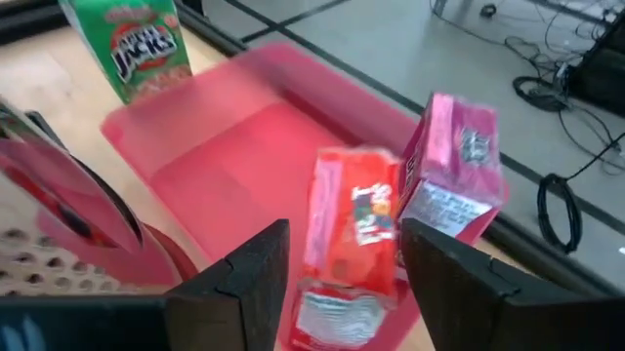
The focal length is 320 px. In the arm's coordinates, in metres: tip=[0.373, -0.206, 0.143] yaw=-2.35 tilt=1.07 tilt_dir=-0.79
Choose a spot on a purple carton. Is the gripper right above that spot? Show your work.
Purple carton: pixel (451, 167)
Spot straight below the gripper: (340, 253)
Error right in the image ≈ 0.055 m
Error up in the image ≈ 0.044 m
Image right, in the arm's axes = (cos(yaw), sin(yaw)) = (cos(-2.35), sin(-2.35)) = (-0.703, -0.711)
Image up, in the arm's axes = (-sin(yaw), cos(yaw)) = (0.711, -0.703)
Move = error right × image right + error up × image up = 0.055 × (-0.703, -0.711) + 0.044 × (0.711, -0.703) = (-0.007, -0.070) m
Goal = tip + move = (0.373, -0.206) + (-0.007, -0.070) = (0.366, -0.276) m
Distance to move = √((-0.007)² + (-0.070)²) = 0.070 m
Lined up (within 0.02 m)? 0.070 ≥ 0.02, so no
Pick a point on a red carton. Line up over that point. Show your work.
Red carton: pixel (349, 243)
Spot straight below the gripper: (340, 253)
Error right in the image ≈ 0.004 m
Error up in the image ≈ 0.004 m
Image right, in the arm's axes = (cos(yaw), sin(yaw)) = (cos(-2.35), sin(-2.35)) = (-0.703, -0.711)
Image up, in the arm's axes = (-sin(yaw), cos(yaw)) = (0.711, -0.703)
Move = error right × image right + error up × image up = 0.004 × (-0.703, -0.711) + 0.004 × (0.711, -0.703) = (0.000, -0.006) m
Goal = tip + move = (0.373, -0.206) + (0.000, -0.006) = (0.373, -0.212) m
Distance to move = √(0.000² + (-0.006)²) = 0.006 m
Lined up before moving (within 0.02 m)? 0.006 < 0.02, so yes
